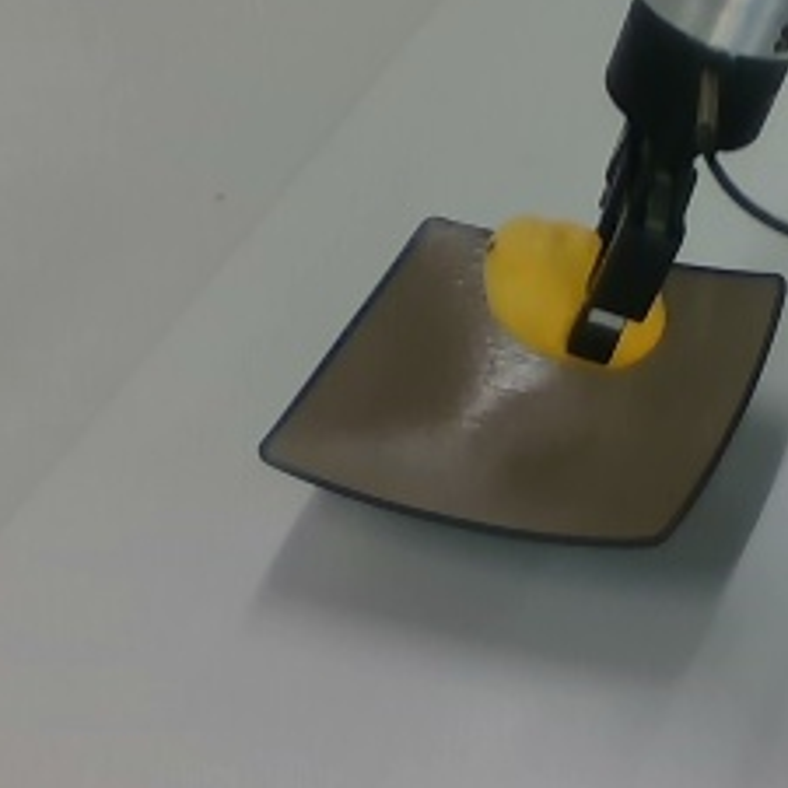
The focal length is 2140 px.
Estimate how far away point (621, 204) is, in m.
0.953
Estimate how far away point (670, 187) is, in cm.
92.5
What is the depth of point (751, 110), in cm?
91.3
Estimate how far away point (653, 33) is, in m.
0.898
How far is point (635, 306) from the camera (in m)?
0.939
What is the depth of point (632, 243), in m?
0.910
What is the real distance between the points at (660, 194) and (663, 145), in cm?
2.1
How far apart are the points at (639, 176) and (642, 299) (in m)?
0.054
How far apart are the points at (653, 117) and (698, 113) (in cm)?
2.0
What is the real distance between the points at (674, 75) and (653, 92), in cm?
1.4
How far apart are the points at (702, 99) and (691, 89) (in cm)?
0.6
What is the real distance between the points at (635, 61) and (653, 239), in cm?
7.6
